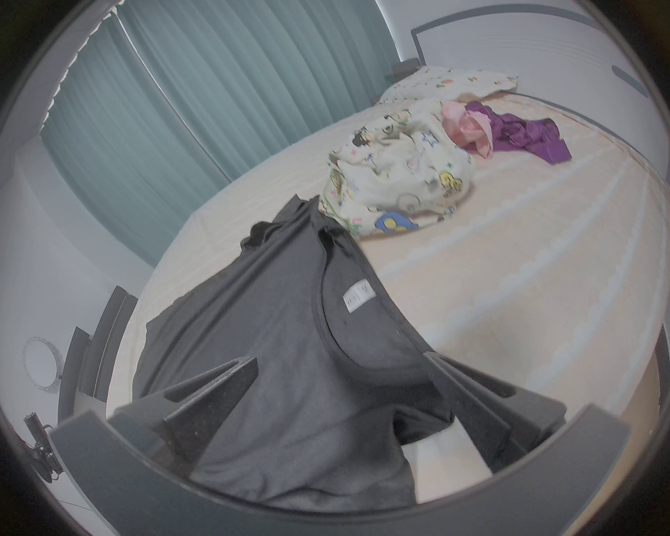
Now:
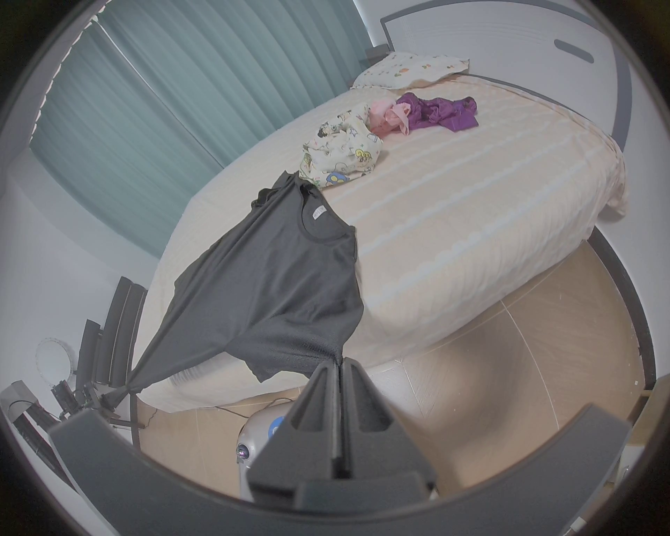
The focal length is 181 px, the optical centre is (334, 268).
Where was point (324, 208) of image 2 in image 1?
[369, 289]
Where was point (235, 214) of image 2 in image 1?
[221, 253]
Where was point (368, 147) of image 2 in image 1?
[461, 171]
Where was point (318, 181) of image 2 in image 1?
[357, 225]
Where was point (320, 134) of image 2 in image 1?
[357, 141]
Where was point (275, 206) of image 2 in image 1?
[274, 255]
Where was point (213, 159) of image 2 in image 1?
[219, 172]
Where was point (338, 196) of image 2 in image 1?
[398, 261]
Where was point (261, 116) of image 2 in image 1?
[275, 129]
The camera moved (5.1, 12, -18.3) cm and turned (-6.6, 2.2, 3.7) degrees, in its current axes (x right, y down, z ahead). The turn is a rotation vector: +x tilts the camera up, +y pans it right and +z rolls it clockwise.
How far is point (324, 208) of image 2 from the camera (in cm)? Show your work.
In image 1: (369, 289)
Lens distortion: small
With the camera's turn undone = (369, 289) rotated by (6.6, -2.2, -3.7) degrees = (362, 266)
Parallax in y = 266 − 208 = 58 px
Pixels from centre = 266 − 268 = -2 px
Depth = (focal length × move down − pixels from centre × move ahead) / parallax = (181 × 12 − (-2) × (-18.3)) / 58 = (2172 − 36.6) / 58 = 2135.4 / 58 = 36.8 cm
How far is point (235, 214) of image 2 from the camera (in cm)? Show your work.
In image 1: (221, 253)
Lens distortion: too large to triangulate
Depth by eye ≈ 55.4 cm
